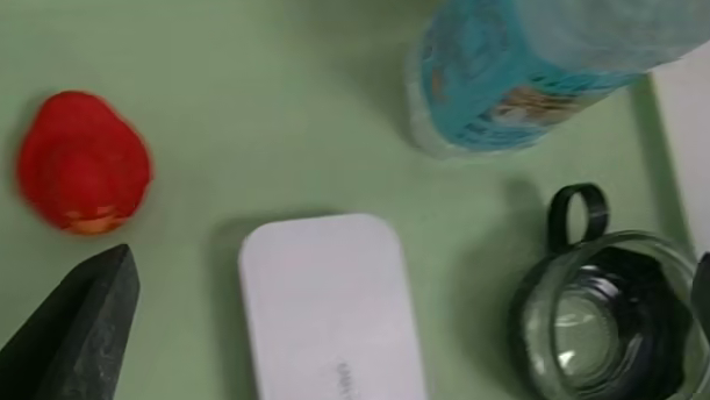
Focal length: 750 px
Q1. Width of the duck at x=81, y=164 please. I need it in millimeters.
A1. 48

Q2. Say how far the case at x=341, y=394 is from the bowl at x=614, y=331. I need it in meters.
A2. 0.134

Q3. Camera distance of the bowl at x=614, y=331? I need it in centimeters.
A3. 32.7

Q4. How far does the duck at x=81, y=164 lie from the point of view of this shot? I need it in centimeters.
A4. 24.4

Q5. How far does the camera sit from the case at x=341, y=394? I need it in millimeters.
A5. 267

